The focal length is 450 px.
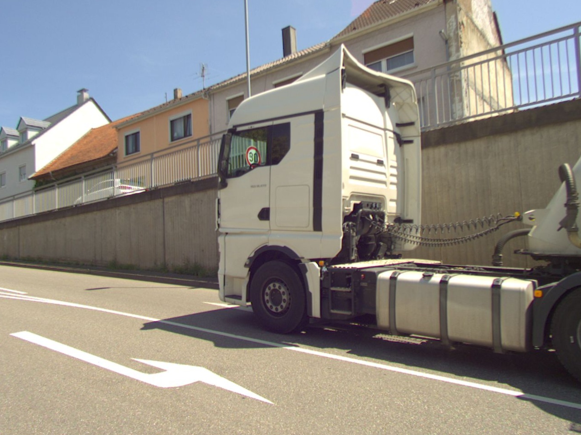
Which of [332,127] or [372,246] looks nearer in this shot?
[372,246]

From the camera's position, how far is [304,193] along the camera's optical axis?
6.23 metres

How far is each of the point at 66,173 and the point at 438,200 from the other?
104ft

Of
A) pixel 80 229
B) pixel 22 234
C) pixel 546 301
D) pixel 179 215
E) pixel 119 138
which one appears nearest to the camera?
pixel 546 301

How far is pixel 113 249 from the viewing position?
54.4 ft

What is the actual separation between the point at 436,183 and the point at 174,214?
9203 mm

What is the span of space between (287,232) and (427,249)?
2.38m

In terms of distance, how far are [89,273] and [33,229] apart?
24.7ft

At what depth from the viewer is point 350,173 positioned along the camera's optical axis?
19.0 feet

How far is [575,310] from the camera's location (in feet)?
14.1

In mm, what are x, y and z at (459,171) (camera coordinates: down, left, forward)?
(-705, -2655, 7394)

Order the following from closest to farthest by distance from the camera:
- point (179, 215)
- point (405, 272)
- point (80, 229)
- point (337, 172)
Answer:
1. point (405, 272)
2. point (337, 172)
3. point (179, 215)
4. point (80, 229)

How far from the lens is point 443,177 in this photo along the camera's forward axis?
755 cm

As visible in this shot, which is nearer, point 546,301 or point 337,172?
point 546,301

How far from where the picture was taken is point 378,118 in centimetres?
559

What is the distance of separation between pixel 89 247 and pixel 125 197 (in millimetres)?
2527

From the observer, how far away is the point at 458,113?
7.43 meters

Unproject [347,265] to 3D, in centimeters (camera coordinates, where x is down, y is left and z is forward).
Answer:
(60, -71, 577)

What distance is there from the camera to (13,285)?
13035 mm

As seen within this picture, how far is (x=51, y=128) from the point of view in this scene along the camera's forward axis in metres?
37.2

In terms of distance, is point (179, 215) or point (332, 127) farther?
point (179, 215)

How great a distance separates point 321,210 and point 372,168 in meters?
0.89

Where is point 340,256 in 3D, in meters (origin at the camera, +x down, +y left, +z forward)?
(0.49, -0.63, 5.84)
